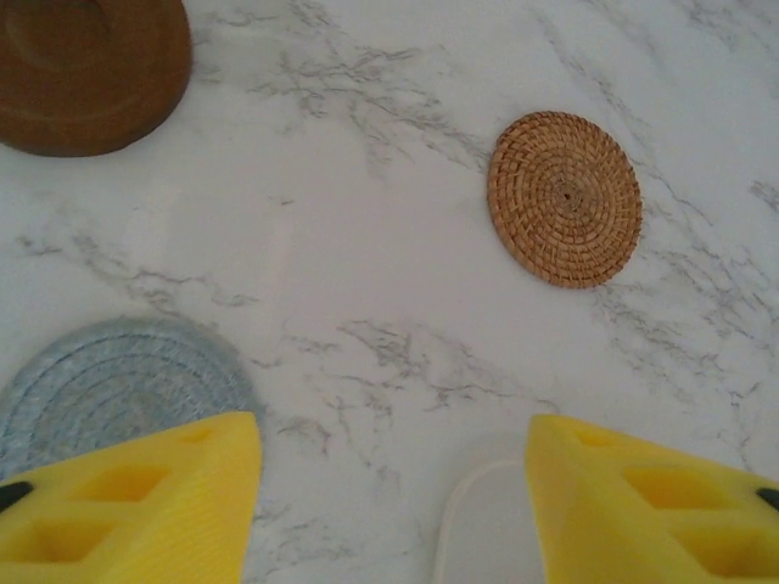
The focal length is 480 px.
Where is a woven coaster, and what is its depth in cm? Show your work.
Pixel: (564, 195)
Edge pixels: (564, 113), (564, 286)
Apparent size = 286 − 113 = 173 px
Real size ≈ 10.6 cm
Depth = focal length × real size ÷ apparent size = 480 × 10.6 ÷ 173 = 29.4 cm
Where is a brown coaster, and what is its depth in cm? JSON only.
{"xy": [95, 69], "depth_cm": 20.6}
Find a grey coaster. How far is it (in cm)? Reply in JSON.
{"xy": [119, 380], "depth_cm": 20.0}
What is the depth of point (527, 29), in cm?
29.2
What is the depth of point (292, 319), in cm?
22.6
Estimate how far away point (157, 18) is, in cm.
21.6
